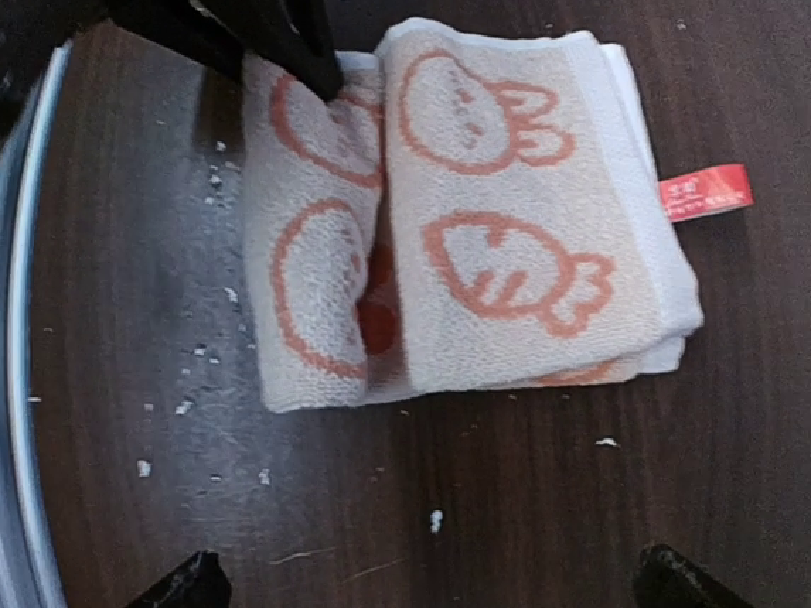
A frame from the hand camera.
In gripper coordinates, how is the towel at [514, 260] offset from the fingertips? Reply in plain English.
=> Measured from the fingertips in the gripper frame, the towel at [514, 260] lies 0.025 m to the right, 0.048 m up and 0.079 m forward.
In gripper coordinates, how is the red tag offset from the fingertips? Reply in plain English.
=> Measured from the fingertips in the gripper frame, the red tag lies 0.100 m to the right, 0.074 m up and 0.090 m forward.
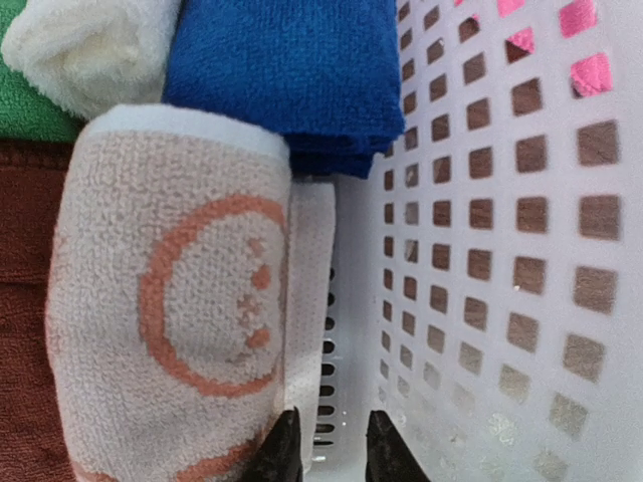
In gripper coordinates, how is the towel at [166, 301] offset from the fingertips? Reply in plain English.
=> Measured from the fingertips in the gripper frame, the towel at [166, 301] lies 0.031 m to the left, 0.055 m up and 0.016 m back.
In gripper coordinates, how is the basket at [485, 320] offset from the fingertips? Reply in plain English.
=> Measured from the fingertips in the gripper frame, the basket lies 0.031 m to the right, 0.048 m up and 0.011 m back.
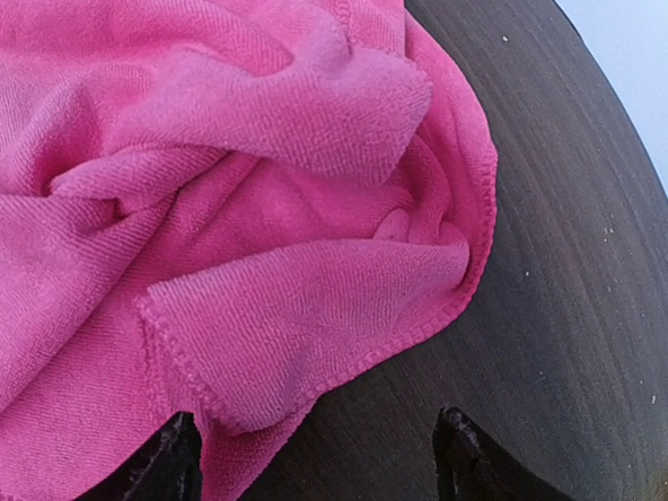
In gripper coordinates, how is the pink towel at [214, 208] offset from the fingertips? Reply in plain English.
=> Measured from the fingertips in the gripper frame, the pink towel lies 0.032 m to the left, 0.046 m up and 0.047 m forward.
